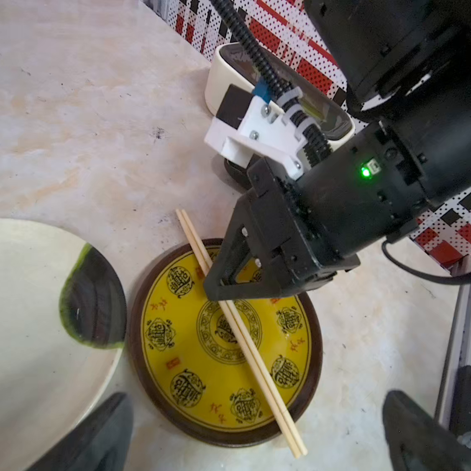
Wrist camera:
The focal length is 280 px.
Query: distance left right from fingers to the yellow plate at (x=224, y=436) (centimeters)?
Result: 2.0 cm left.
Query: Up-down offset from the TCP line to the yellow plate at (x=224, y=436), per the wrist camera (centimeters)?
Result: 9.5 cm down.
